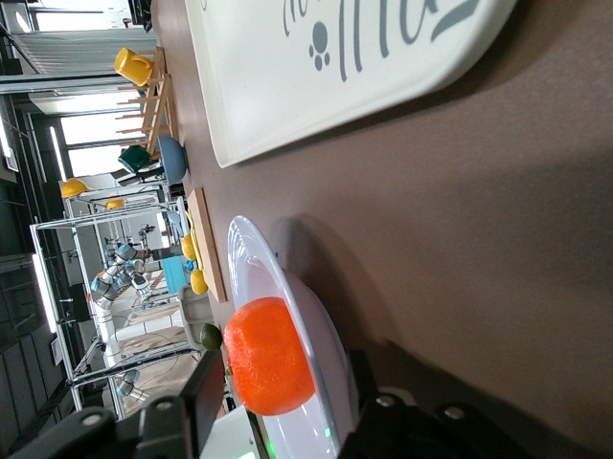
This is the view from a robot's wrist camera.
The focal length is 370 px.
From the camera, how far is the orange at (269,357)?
Roughly 8.1 in from the viewpoint.

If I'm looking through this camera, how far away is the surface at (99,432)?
The depth is 4.0 in.

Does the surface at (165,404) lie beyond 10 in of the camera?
No.

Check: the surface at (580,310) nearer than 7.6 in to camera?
Yes.

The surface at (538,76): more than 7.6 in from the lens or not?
No.

